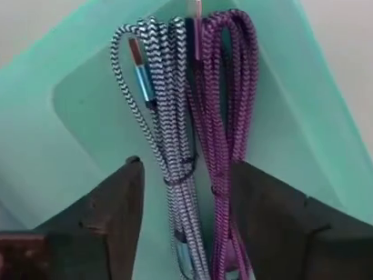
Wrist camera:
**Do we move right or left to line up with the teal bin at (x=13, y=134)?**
Left

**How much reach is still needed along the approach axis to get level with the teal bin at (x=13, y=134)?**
6.4 cm

